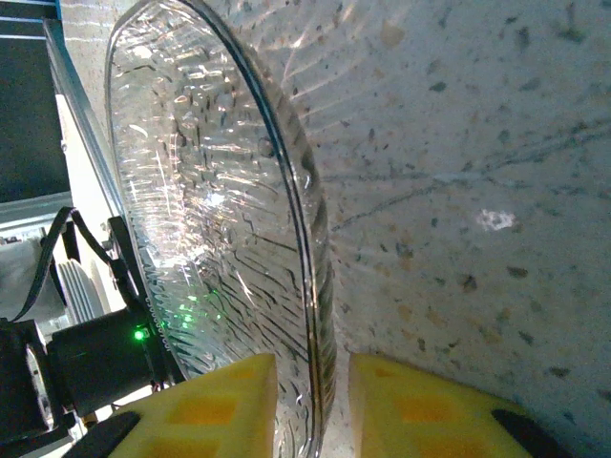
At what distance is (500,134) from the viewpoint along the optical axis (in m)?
0.054

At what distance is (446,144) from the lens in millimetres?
62

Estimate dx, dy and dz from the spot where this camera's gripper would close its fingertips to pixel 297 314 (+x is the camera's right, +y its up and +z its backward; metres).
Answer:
(-0.004, 0.010, -0.019)

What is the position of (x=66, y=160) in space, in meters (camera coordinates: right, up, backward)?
(-0.333, 0.100, -0.512)

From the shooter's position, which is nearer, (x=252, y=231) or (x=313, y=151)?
(x=313, y=151)

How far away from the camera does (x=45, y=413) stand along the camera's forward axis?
0.219m

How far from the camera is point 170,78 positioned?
136 mm

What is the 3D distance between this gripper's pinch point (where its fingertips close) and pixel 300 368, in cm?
2.8

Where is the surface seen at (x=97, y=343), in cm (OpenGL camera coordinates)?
(-14.3, -7.5, -25.3)

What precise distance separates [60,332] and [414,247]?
0.275 m

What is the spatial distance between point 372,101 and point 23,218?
0.610 metres

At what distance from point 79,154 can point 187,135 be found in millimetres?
320

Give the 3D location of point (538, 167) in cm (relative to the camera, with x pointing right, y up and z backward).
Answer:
(3.2, 0.9, -5.1)

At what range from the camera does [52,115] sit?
0.444m

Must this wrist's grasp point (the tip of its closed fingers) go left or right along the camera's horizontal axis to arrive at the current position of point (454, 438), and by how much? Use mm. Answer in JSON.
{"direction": "right", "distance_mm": 22}

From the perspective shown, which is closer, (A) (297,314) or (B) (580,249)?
(B) (580,249)

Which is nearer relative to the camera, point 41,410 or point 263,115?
point 263,115

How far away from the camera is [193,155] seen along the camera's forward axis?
0.456ft

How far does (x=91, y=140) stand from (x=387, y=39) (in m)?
0.331

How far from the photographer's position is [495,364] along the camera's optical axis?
0.065m

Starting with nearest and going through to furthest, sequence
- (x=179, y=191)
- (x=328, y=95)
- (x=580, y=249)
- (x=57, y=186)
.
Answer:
(x=580, y=249) → (x=328, y=95) → (x=179, y=191) → (x=57, y=186)

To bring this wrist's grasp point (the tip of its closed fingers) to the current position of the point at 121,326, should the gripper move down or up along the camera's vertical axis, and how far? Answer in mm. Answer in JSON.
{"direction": "down", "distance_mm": 32}

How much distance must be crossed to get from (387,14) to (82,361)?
271 millimetres

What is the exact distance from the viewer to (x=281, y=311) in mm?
120

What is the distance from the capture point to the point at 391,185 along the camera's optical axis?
0.073 m

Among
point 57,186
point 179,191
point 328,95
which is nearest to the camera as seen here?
point 328,95

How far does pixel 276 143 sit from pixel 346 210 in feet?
0.084
